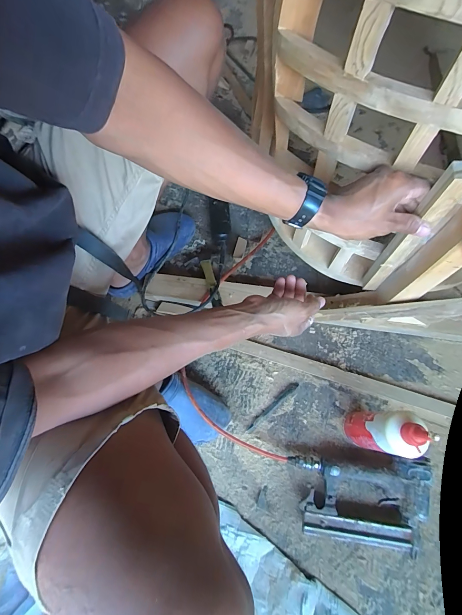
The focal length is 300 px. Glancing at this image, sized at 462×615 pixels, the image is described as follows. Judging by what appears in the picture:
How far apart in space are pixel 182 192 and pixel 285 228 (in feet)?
1.127

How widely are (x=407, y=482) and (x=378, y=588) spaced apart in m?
0.190

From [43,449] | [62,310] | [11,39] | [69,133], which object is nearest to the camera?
[11,39]

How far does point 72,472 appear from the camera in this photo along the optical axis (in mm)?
242

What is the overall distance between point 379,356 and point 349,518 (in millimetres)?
315

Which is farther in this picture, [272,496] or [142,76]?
[272,496]

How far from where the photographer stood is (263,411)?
0.612 m

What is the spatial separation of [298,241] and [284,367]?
0.268 meters

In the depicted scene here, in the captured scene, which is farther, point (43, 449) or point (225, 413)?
point (225, 413)

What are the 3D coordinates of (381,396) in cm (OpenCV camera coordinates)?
(31.2, 18.4, 61.5)

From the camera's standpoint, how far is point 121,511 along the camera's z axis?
0.740 feet

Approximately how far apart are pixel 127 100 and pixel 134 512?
0.328m

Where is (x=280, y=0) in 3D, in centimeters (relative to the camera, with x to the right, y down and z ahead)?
(5.3, -33.0, 31.8)

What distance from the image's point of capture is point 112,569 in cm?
19.7

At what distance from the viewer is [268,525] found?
1.802ft

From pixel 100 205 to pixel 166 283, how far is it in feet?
0.869

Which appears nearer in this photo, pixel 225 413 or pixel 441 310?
pixel 441 310

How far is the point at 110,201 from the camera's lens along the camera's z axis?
0.423 metres

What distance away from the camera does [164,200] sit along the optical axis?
30.61 inches

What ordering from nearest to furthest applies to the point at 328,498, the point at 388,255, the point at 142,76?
the point at 142,76 → the point at 388,255 → the point at 328,498

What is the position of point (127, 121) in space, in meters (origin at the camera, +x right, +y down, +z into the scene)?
(-0.089, -0.159, 0.254)

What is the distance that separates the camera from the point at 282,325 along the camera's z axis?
40.7 centimetres

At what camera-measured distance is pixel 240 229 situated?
0.754 meters
